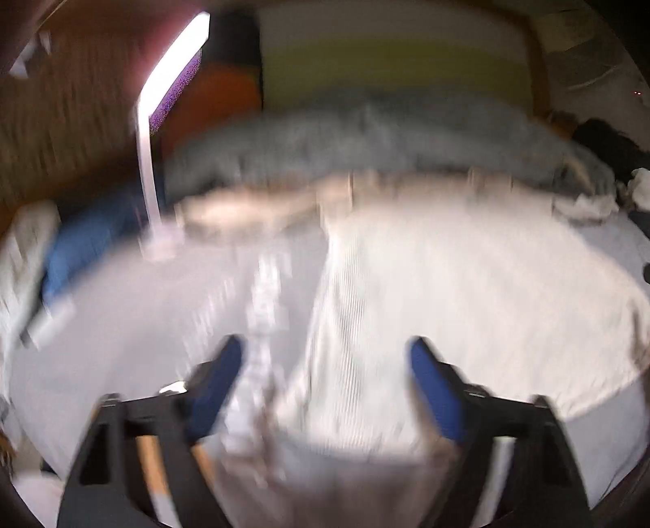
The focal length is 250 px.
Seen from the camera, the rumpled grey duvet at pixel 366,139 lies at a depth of 22.6 in.
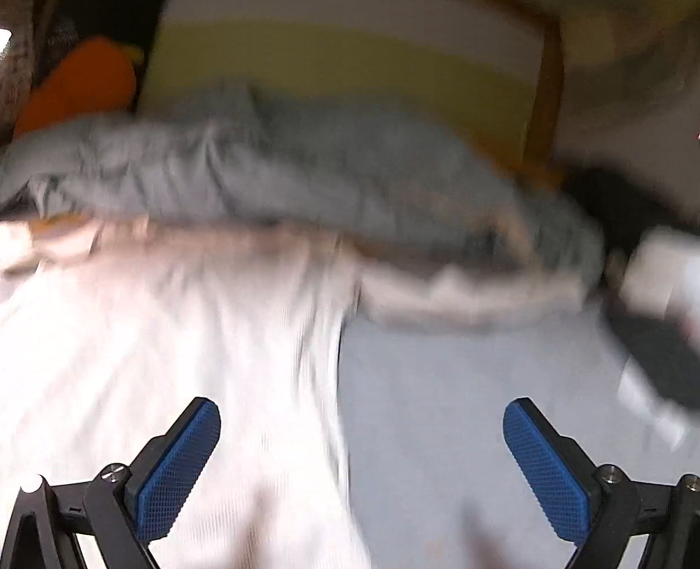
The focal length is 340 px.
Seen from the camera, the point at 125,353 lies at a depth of 9.2 in.
